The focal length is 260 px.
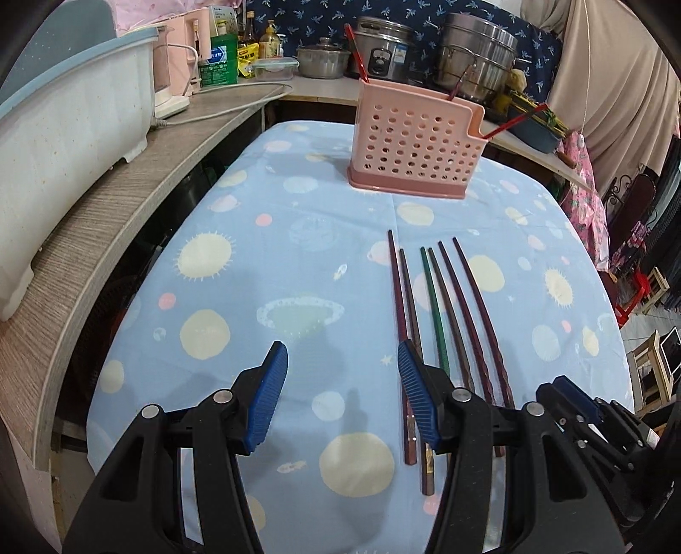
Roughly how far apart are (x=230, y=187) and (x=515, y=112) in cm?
90.4

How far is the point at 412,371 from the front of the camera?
98mm

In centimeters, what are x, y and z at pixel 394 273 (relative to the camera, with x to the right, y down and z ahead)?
(5.3, -0.3, 25.8)

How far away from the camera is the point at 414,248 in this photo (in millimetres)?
285

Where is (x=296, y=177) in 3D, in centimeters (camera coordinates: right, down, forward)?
(-6.4, -14.0, 34.9)

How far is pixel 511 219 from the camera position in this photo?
353 millimetres

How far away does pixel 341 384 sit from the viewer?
19.0 cm

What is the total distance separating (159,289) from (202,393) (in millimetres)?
119

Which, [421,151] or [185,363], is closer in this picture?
[185,363]

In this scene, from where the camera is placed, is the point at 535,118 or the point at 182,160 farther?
the point at 535,118

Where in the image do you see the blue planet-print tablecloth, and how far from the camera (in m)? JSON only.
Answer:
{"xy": [238, 273], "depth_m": 0.241}

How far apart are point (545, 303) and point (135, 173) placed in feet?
1.774

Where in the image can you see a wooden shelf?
[98, 239]

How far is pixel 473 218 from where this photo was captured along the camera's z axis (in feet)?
1.100

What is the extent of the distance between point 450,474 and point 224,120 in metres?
0.469

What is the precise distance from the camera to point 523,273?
11.12 inches

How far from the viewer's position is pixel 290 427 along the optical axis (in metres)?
0.165

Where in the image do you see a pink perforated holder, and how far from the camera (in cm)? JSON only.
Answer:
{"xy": [413, 145], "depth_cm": 29.3}

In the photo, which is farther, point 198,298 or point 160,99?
point 160,99

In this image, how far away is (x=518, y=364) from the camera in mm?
207
